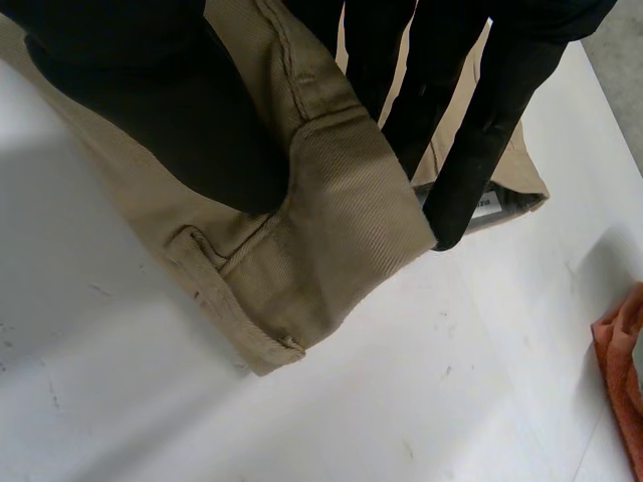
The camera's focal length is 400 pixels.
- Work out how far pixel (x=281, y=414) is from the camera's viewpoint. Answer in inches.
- Close to 6.8 inches.
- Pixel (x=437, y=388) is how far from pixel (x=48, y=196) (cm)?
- Roughly 21.6 centimeters in a straight line.
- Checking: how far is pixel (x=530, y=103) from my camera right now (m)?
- Roughly 0.428 meters.
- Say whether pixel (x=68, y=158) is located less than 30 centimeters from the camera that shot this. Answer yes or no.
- yes
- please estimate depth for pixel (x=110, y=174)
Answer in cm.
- It's 14.9 centimeters away.
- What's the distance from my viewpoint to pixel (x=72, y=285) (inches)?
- 5.5 inches, roughly.
